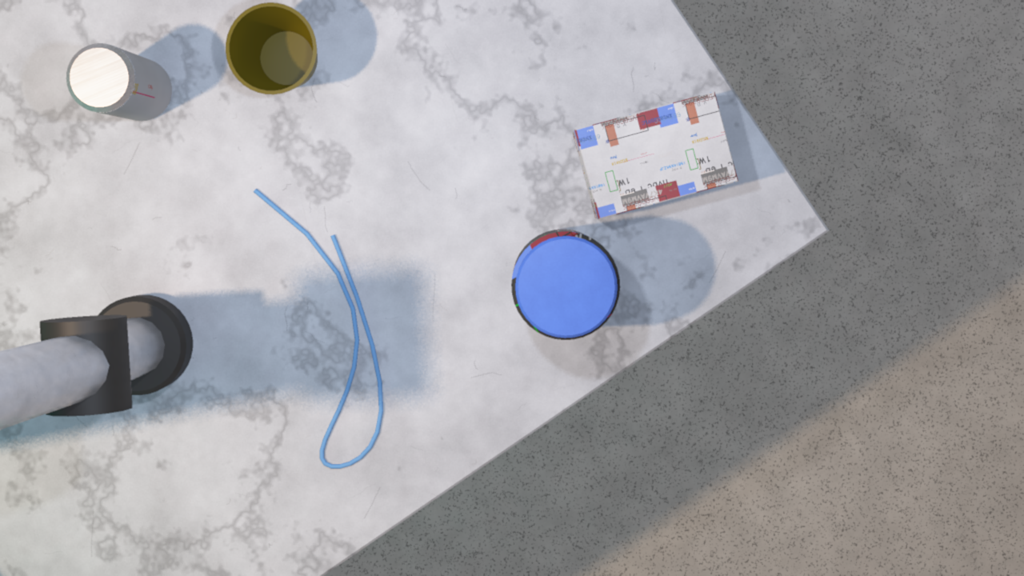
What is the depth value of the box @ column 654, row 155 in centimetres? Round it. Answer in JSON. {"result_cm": 126}
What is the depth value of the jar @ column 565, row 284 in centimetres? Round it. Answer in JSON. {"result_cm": 120}
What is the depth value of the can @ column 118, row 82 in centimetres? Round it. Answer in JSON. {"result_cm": 119}
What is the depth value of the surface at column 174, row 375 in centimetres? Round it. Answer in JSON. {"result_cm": 131}
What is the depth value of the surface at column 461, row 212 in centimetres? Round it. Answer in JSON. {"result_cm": 133}
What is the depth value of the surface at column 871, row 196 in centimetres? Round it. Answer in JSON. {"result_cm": 223}
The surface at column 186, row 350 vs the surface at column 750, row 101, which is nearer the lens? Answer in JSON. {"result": "surface at column 186, row 350"}
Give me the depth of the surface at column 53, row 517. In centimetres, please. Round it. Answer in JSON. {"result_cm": 135}
